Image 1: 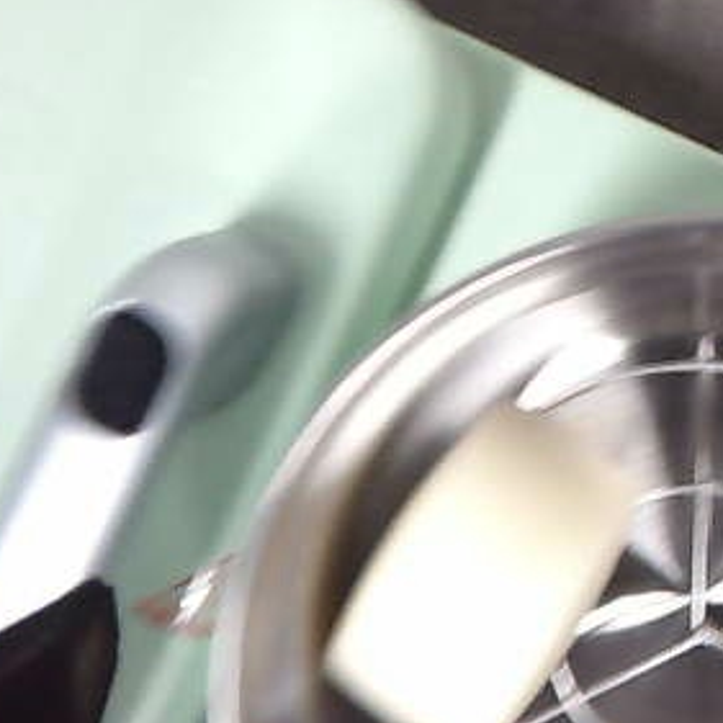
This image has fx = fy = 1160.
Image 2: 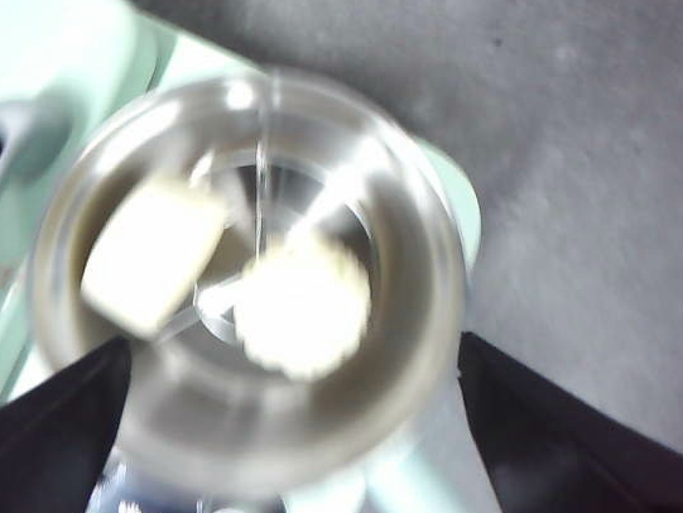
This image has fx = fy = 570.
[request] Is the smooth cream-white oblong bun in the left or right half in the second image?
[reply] Left.
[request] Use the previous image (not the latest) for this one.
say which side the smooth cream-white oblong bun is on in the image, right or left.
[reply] Right.
